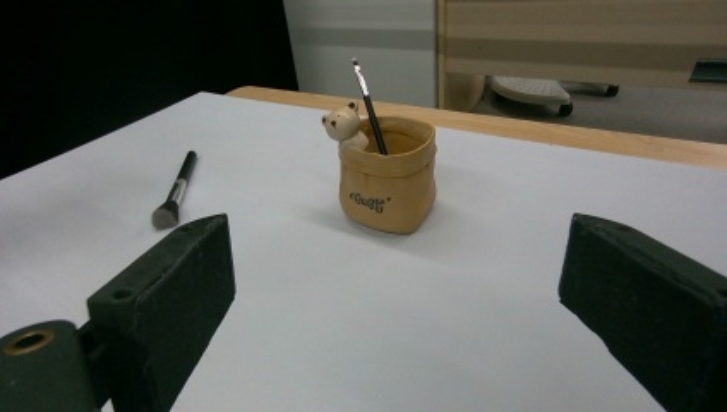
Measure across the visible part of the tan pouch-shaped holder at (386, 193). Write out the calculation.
Real span ≈ 9.9 cm
Opposite edges: (385, 230), (389, 117)
Apparent span = √((389 - 385)² + (230 - 117)²) = 113 px
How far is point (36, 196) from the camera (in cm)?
44.2
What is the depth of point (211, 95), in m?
0.673
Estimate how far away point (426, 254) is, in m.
0.291
